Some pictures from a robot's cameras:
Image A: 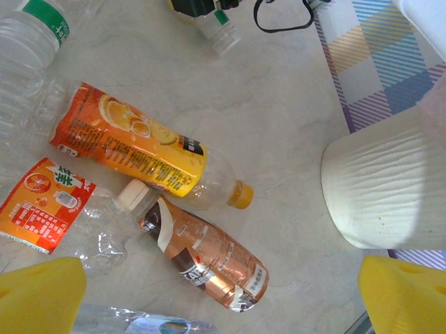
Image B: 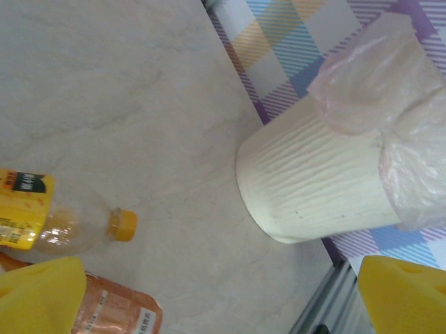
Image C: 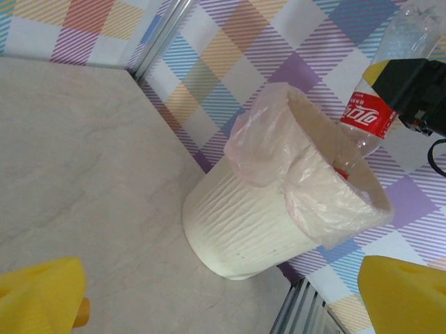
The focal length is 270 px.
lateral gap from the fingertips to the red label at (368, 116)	Right by 195 mm.
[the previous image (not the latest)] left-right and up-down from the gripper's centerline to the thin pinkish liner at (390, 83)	Right by 184 mm, up by 26 mm.
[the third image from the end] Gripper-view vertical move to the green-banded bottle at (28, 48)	Up.
